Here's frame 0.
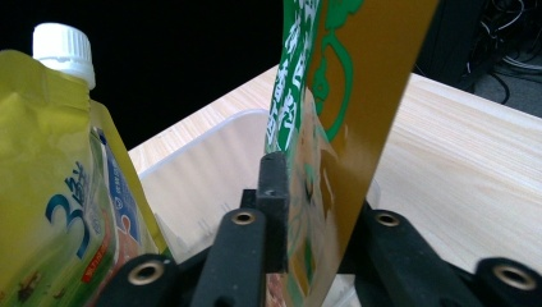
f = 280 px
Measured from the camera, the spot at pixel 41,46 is 108 millimetres away.
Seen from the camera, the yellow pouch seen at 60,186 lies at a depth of 92 millimetres.
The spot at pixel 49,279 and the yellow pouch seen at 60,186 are 29 millimetres apart.
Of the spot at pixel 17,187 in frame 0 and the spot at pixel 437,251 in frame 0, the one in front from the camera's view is the spot at pixel 17,187 in frame 0.
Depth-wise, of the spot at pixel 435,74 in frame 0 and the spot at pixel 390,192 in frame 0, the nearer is the spot at pixel 390,192 in frame 0.
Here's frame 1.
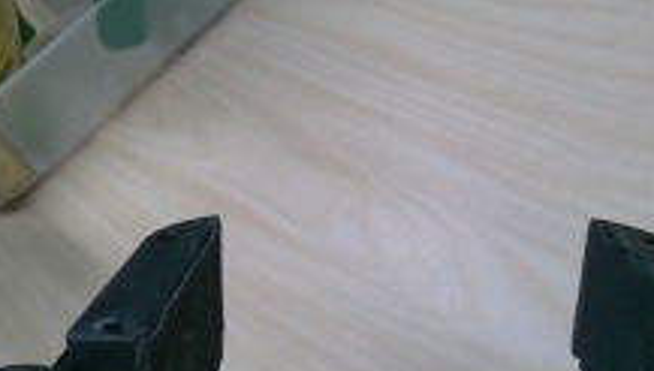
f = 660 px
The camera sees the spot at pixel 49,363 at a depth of 239 millimetres.
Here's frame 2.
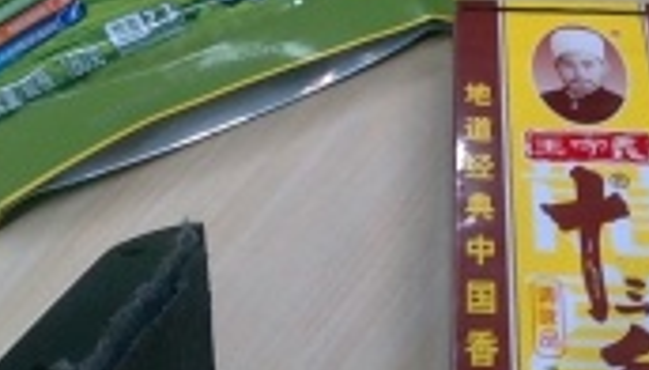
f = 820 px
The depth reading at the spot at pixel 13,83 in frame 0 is 85 millimetres.
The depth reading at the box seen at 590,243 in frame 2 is 155 millimetres.
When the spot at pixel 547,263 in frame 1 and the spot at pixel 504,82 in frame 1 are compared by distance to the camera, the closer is the spot at pixel 547,263 in frame 1.
